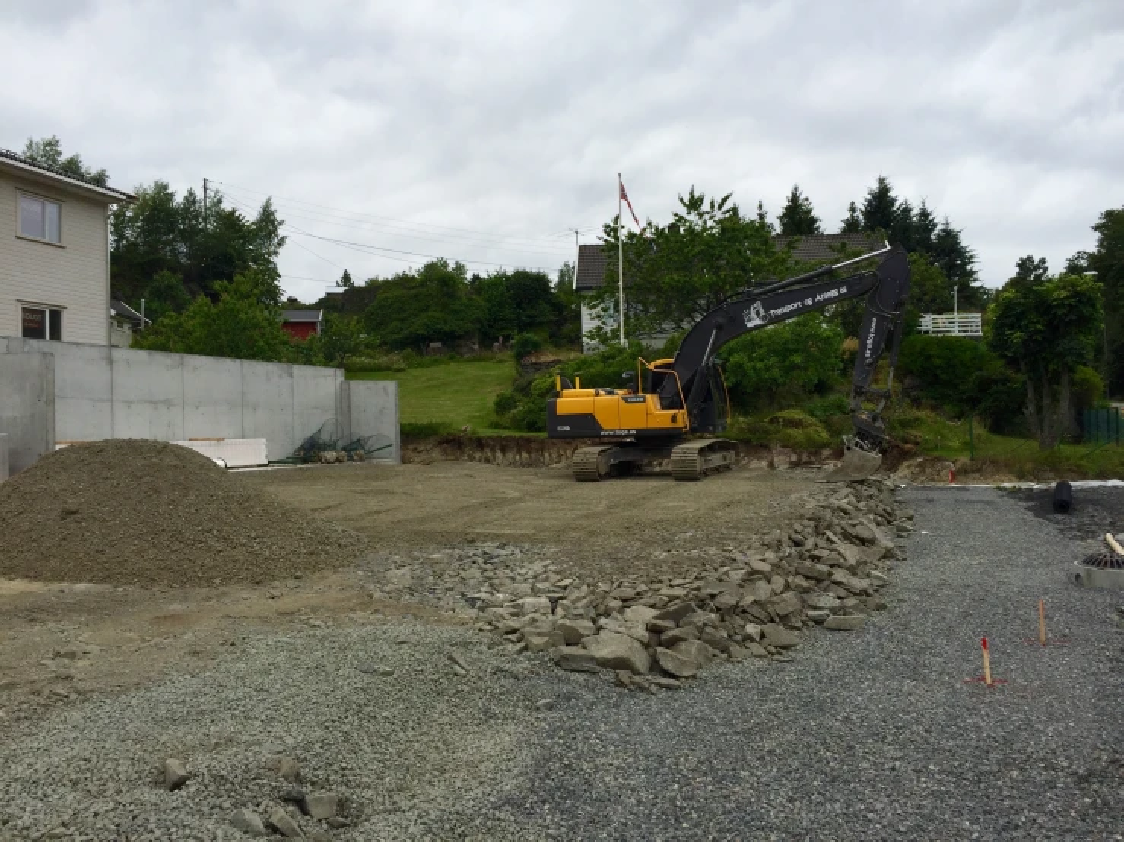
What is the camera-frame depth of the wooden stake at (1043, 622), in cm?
712.9
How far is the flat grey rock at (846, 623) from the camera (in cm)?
772.7
